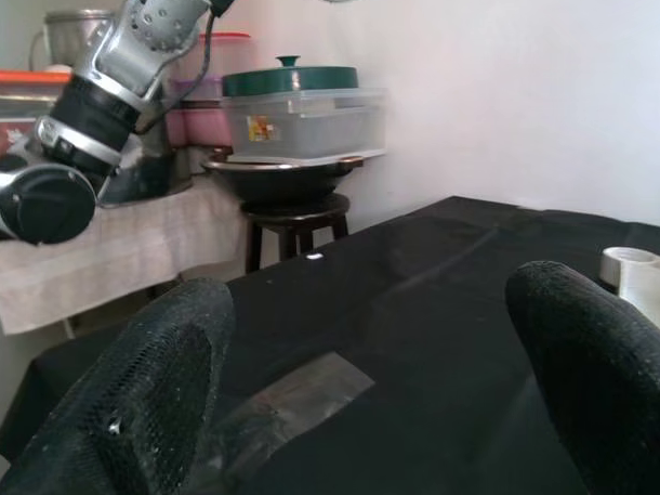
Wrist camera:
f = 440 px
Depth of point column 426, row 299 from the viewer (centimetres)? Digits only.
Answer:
51.3
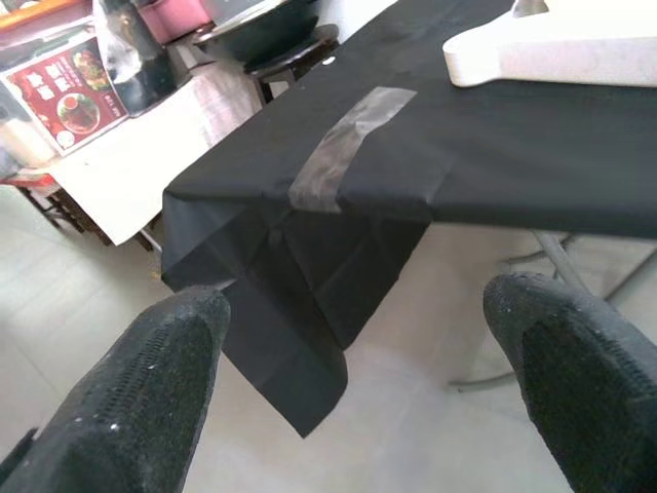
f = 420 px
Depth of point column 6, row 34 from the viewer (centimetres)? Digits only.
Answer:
84.2
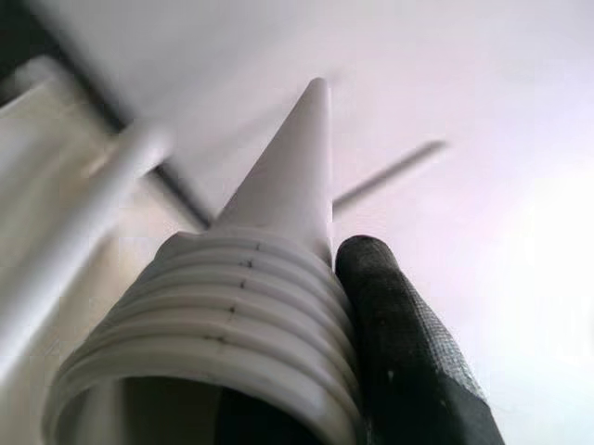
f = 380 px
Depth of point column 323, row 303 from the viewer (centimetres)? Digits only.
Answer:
7.5
